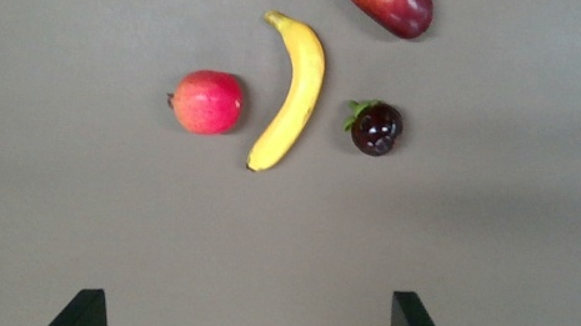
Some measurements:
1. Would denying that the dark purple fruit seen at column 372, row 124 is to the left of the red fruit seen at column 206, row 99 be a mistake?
no
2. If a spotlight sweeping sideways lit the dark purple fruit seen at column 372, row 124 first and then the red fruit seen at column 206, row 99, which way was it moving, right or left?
left
